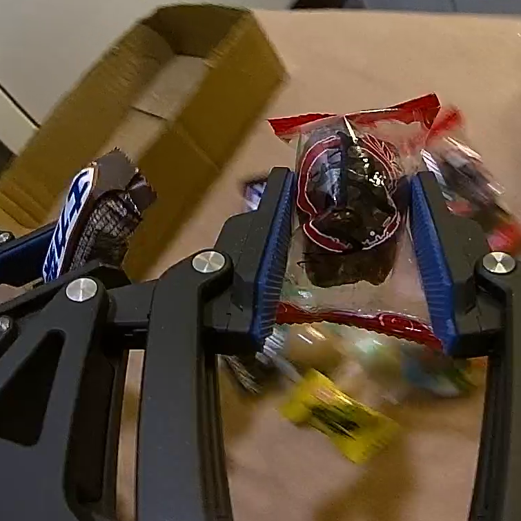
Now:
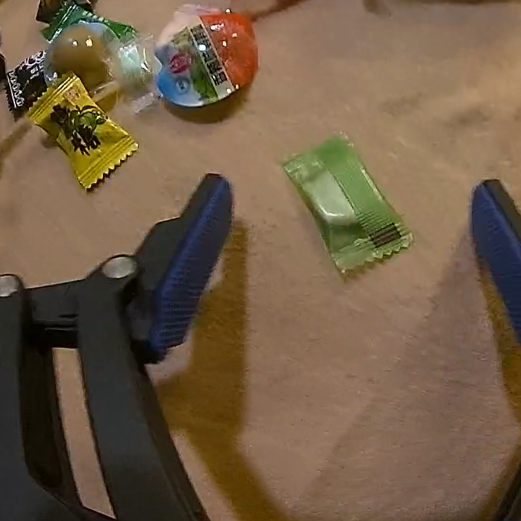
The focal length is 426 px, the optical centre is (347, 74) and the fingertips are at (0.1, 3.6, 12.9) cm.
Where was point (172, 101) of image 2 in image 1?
[430, 390]
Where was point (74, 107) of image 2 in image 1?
[332, 405]
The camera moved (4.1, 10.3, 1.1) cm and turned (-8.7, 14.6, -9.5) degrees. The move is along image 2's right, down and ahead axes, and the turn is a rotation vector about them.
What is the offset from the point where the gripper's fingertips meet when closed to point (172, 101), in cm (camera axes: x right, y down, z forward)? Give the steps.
Same point in image 1: (430, 390)
Lens distortion: too large to triangulate
Depth: about 15.2 cm
Right of the camera: about -6.7 cm
Down from the camera: about 1.0 cm
Offset = (right, down, depth) - fingertips = (-6.7, 1.0, 15.2) - (0.1, 3.6, 12.9) = (-6.8, -2.6, 2.3) cm
Between the fingers? no
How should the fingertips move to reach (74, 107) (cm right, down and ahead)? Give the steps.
Same point in image 1: (332, 405)
Lens distortion: too large to triangulate
Depth: about 14.6 cm
Right of the camera: about -11.0 cm
Down from the camera: about 1.4 cm
Offset = (right, down, depth) - fingertips = (-11.0, 1.4, 14.6) - (0.1, 3.6, 12.9) = (-11.1, -2.2, 1.7) cm
Between the fingers? no
